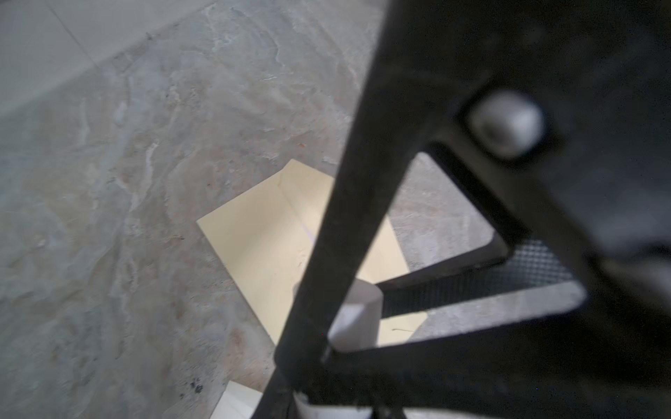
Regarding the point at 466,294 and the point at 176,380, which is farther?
the point at 176,380

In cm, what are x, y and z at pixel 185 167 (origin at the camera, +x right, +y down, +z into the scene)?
(-16.7, -6.2, 28.2)

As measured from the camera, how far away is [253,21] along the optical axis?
0.404 meters

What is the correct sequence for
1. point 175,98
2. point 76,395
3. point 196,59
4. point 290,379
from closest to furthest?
point 290,379
point 76,395
point 175,98
point 196,59

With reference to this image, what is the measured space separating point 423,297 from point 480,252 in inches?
0.86

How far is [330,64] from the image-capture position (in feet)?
1.237

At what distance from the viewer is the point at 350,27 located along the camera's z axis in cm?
42.0

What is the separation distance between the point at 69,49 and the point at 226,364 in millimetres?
453

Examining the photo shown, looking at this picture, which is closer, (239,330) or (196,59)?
(239,330)

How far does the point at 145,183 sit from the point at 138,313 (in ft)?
0.446

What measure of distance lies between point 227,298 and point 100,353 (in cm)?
11.0

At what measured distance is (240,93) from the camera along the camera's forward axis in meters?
0.336

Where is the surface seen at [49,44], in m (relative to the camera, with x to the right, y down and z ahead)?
(-0.363, -0.223, 0.311)

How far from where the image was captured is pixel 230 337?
0.710 feet

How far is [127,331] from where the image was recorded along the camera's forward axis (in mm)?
211

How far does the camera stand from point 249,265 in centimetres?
23.8

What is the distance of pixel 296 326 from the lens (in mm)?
57

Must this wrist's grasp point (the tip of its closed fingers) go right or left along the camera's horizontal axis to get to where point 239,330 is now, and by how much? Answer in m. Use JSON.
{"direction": "left", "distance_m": 0.078}

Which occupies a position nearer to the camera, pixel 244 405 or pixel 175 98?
pixel 244 405

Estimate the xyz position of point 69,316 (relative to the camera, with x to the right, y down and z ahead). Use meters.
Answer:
(-0.232, 0.079, 0.213)

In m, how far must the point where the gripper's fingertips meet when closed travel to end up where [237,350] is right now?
0.153

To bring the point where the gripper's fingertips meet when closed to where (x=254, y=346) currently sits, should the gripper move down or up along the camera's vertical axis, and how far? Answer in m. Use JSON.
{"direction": "down", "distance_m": 0.055}

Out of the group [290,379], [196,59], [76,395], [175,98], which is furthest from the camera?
[196,59]

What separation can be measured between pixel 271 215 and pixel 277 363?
0.686 feet

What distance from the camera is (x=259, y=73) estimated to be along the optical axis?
0.355 m

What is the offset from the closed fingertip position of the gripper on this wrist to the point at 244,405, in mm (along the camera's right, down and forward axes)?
(-66, 92, 102)
